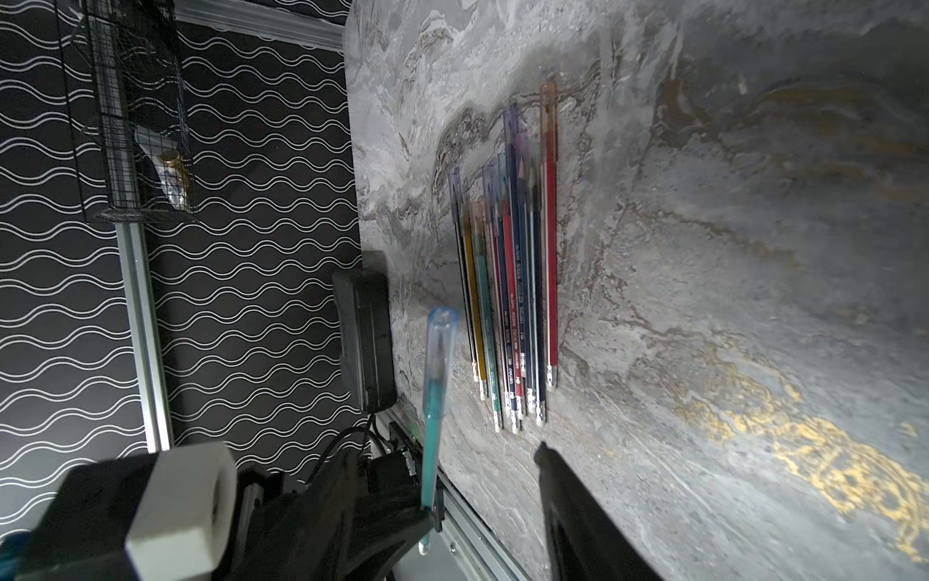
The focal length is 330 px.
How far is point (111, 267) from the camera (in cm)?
55.6
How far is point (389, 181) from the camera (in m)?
0.504
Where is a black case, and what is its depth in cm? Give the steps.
Location: (359, 287)
Edges: (358, 270), (371, 413)
Size in pixels = √((371 - 358)² + (413 - 270)²) = 144 px
Real size ≈ 23.3 cm
Depth = focal length × real size / size in pixels = 330 × 23.3 / 144 = 53.4 cm
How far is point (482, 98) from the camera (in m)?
0.282
